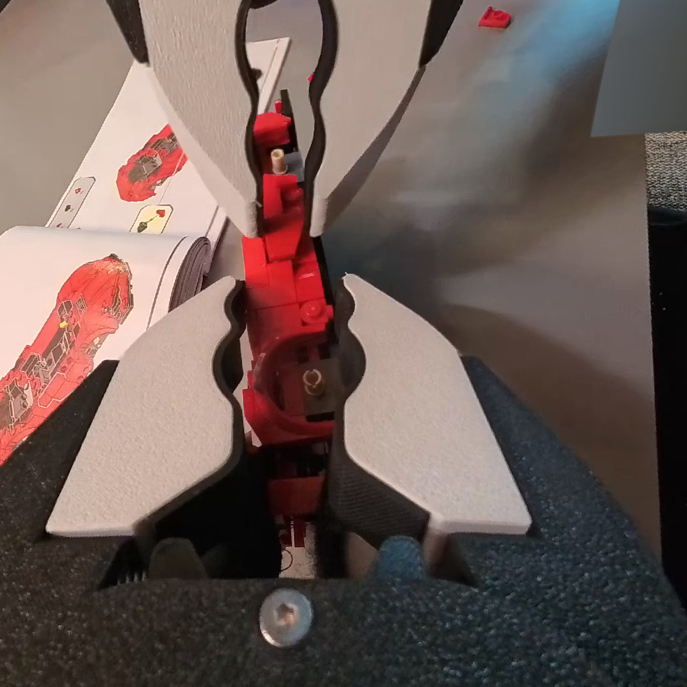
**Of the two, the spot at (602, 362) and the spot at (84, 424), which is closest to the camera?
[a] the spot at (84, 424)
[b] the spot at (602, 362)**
a

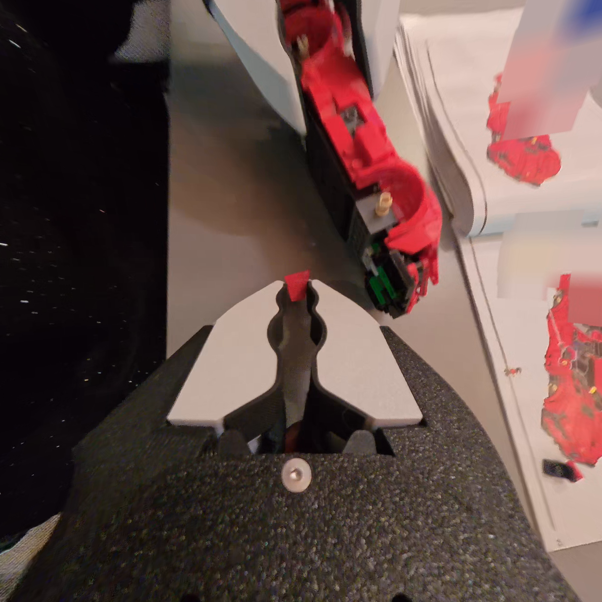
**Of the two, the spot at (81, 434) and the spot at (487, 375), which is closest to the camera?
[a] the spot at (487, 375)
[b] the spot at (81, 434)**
a

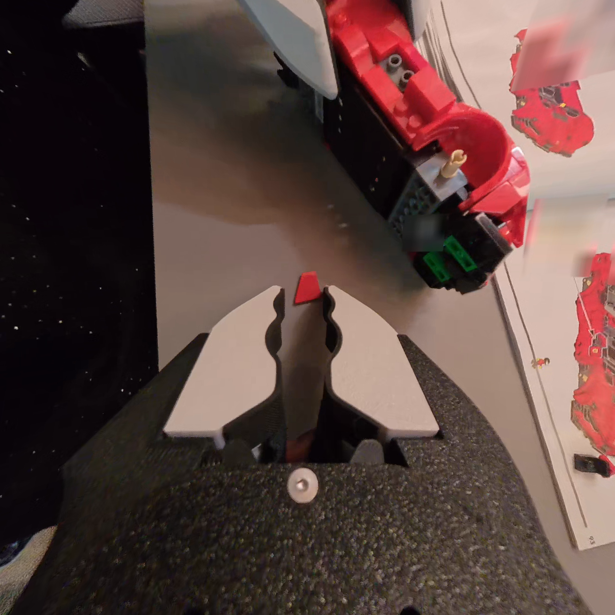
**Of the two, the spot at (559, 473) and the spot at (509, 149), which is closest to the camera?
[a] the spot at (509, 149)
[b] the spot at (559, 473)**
a

